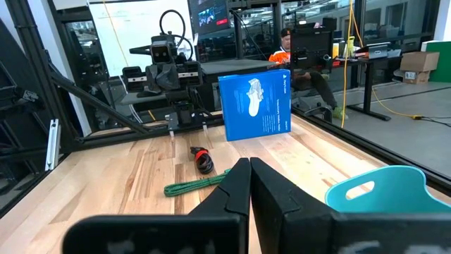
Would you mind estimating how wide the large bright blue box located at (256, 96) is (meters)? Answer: 0.184 m
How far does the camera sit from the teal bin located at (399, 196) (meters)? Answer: 0.245 m
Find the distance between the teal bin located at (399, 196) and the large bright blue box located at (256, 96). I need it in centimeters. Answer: 40.2 cm
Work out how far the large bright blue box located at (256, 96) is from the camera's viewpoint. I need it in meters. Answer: 0.598 m
